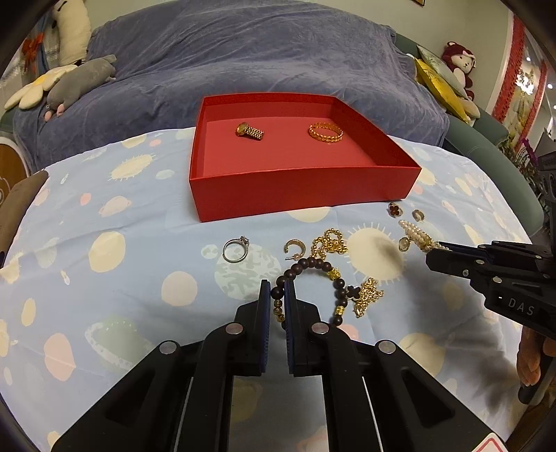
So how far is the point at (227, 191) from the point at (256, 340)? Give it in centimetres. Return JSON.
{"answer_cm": 12.5}
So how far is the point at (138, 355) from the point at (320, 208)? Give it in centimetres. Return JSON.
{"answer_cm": 20.4}
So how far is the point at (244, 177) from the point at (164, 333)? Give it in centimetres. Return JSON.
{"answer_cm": 13.0}
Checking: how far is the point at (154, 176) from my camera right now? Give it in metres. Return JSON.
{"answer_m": 0.221}
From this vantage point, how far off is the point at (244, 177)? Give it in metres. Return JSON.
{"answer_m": 0.160}
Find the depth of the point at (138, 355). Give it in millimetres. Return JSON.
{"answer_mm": 108}
